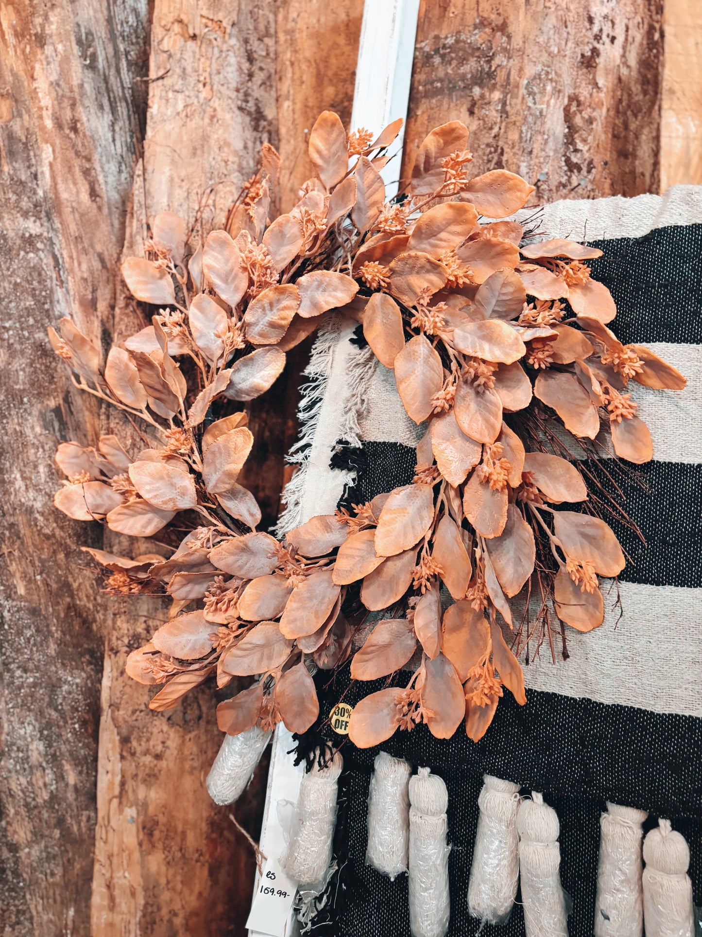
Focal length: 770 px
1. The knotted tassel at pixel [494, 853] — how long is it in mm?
Approx. 120 mm
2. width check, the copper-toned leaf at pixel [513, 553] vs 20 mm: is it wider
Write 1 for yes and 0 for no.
1
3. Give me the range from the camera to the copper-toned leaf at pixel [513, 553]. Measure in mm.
Approx. 613 mm
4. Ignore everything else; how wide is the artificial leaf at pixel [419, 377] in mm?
Approx. 39 mm
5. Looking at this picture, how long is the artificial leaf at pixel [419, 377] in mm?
Approx. 71 mm
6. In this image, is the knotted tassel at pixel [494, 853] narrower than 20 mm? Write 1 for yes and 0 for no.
0
